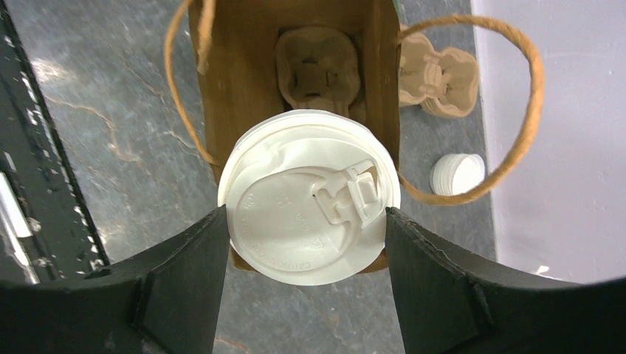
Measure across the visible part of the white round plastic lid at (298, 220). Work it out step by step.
True span ≈ 8.5 cm
Edges: (276, 280), (338, 116)
Span in the image = sqrt((338 - 276)^2 + (280 - 116)^2) = 175 px
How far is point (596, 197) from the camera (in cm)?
56.2
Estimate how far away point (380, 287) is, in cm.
57.5
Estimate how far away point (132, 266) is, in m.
0.081
